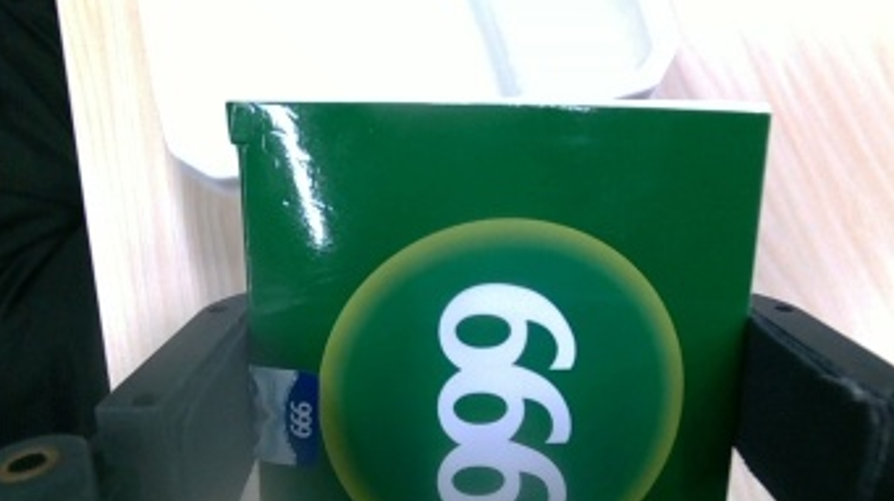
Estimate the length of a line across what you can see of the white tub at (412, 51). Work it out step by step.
Real size ≈ 17.0 cm
Opposite edges: (150, 76), (659, 76)
Size in the image = 659 - 150 = 509 px
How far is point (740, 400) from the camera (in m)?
0.087
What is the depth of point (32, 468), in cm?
6.4
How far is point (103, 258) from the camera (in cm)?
29.8
